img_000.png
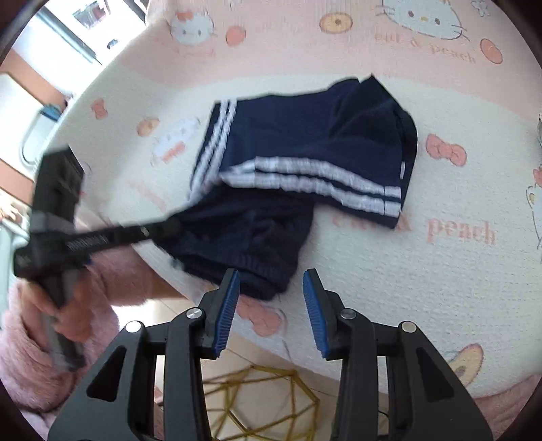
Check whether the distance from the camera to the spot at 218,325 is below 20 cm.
yes
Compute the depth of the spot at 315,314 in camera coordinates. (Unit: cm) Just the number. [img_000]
8.9
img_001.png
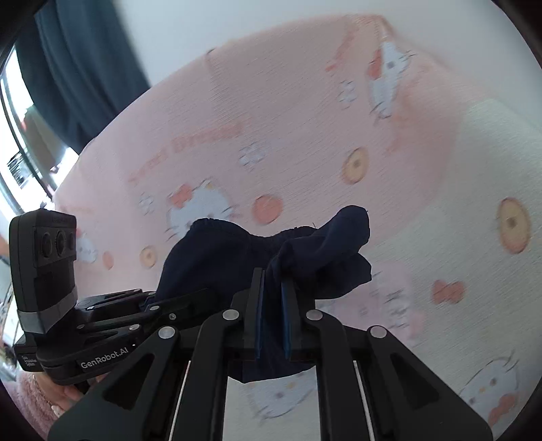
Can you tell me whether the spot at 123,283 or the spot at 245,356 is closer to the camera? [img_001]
spot at 245,356
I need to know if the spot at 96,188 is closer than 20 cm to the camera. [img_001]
no
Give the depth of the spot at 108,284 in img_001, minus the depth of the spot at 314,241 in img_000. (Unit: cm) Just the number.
39.7
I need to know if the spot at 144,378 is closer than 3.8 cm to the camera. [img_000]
no
